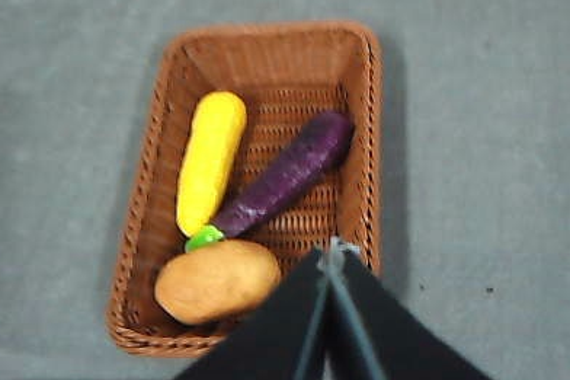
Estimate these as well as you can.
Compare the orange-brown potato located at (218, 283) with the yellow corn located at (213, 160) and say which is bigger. the yellow corn
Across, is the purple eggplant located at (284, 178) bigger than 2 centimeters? yes
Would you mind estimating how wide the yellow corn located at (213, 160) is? 4.1 centimeters
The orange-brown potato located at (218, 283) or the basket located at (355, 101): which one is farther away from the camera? the basket
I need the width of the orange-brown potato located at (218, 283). 5.4 centimeters
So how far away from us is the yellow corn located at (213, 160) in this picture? 53.0 centimeters
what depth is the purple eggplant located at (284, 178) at 52.3 centimeters
